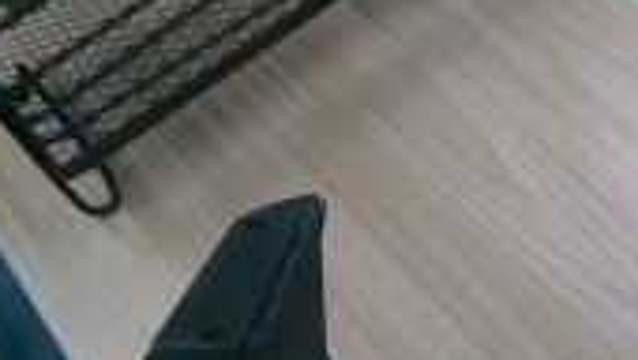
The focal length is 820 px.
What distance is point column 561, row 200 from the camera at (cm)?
Its depth is about 21.5 cm.

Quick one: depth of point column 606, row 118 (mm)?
About 227 mm.

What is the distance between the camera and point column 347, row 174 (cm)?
The camera is 23.7 cm from point column 347, row 174.

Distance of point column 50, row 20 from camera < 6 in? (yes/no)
no

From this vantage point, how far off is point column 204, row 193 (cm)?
I'd say 24.5 cm.

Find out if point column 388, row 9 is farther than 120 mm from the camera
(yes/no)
yes

